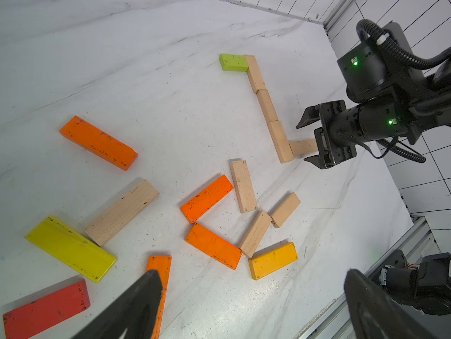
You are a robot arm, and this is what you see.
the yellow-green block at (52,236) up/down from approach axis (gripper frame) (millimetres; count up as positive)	-72
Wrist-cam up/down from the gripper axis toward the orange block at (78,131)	up
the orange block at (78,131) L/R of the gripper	left
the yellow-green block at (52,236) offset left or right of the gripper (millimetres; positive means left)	+222
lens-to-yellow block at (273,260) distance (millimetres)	324
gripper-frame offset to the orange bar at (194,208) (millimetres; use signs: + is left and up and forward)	(+80, -95, +174)
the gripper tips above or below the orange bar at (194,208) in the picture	below
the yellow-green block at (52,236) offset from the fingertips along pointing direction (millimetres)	99
